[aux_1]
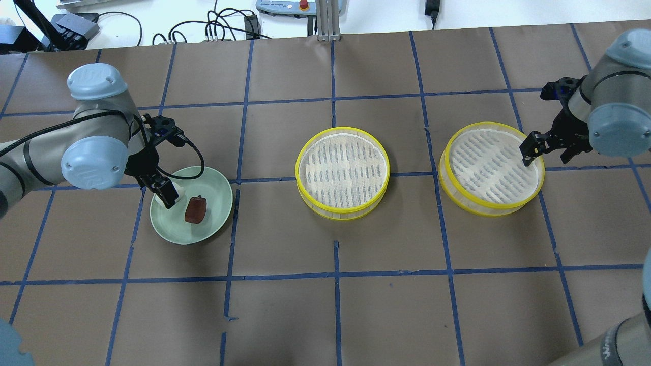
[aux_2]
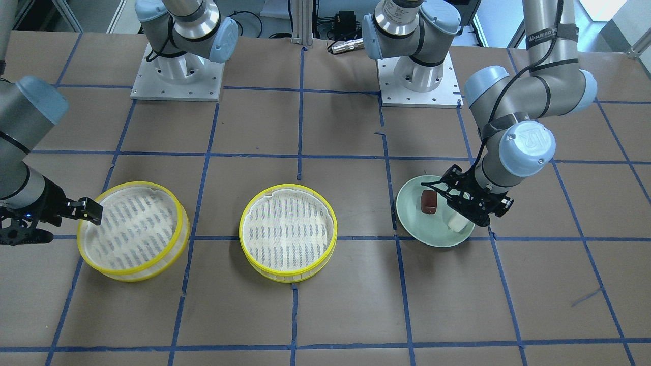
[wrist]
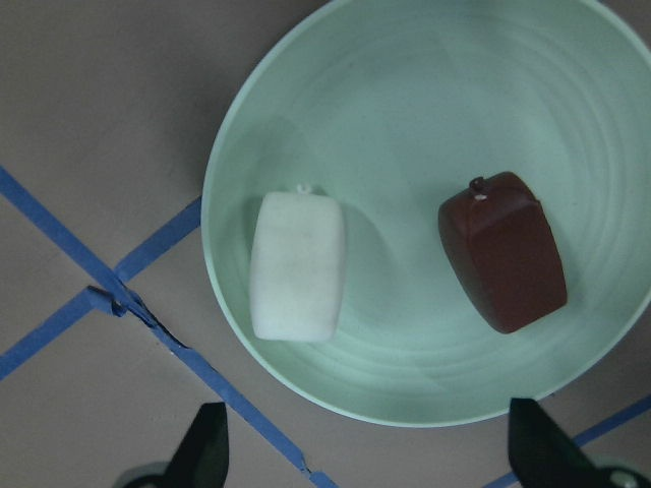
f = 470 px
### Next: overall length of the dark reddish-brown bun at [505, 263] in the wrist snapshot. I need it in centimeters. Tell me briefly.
close to 6.1 cm

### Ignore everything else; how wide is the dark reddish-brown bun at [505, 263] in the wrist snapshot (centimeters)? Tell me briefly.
4.1 cm wide.

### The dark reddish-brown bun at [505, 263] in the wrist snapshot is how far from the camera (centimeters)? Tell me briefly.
About 17.7 cm.

